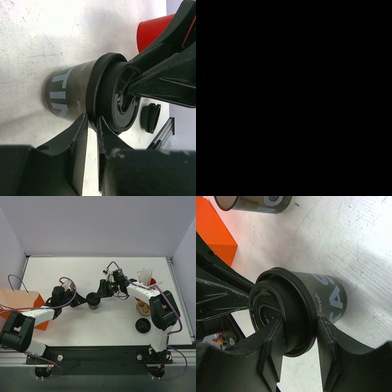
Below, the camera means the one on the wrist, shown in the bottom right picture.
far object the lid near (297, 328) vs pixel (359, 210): pixel (359, 210)
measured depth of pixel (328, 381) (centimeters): 9.1
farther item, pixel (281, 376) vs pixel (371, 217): pixel (281, 376)
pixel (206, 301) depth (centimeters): 18.8
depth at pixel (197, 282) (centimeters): 18.0
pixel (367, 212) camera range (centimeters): 17.6
